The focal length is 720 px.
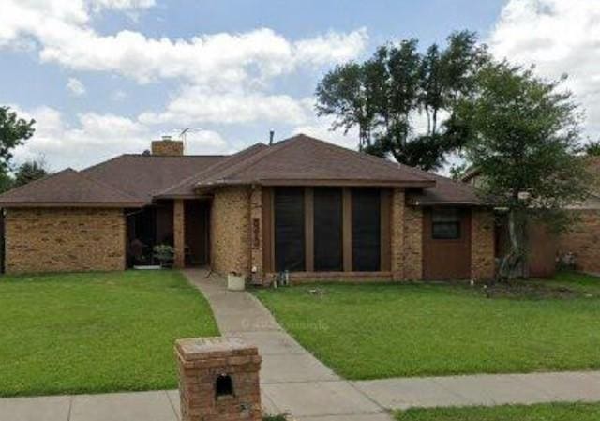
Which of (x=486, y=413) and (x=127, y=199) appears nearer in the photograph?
(x=486, y=413)

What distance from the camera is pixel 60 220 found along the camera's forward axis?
2280 cm

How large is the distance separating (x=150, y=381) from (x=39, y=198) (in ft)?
51.7

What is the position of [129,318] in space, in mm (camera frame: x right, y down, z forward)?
(-3002, 1902, 12719)

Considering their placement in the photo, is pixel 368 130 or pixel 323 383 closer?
pixel 323 383

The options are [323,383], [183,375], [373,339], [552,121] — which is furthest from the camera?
[552,121]

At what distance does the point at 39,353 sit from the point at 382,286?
10679 mm

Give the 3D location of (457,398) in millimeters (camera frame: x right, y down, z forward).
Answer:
(1653, 1983, 7586)

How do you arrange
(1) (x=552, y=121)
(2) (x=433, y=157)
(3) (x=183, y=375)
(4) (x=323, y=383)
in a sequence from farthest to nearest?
(2) (x=433, y=157) > (1) (x=552, y=121) > (4) (x=323, y=383) > (3) (x=183, y=375)

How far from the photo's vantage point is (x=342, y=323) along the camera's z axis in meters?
12.3

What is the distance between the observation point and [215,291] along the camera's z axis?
17.4m

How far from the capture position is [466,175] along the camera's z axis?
1188 inches

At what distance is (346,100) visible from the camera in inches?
2012

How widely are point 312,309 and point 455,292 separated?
5262 mm

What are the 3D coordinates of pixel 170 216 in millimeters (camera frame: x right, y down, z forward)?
(-4821, 209, 26766)

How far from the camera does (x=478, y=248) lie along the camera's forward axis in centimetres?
2102

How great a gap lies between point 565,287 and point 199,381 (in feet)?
52.4

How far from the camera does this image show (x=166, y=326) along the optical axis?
1184 cm

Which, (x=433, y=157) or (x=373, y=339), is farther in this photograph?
(x=433, y=157)

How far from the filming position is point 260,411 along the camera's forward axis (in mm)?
6086

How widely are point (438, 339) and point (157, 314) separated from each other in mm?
5230

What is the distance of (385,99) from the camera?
49.6 metres

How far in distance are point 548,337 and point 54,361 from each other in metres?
7.34
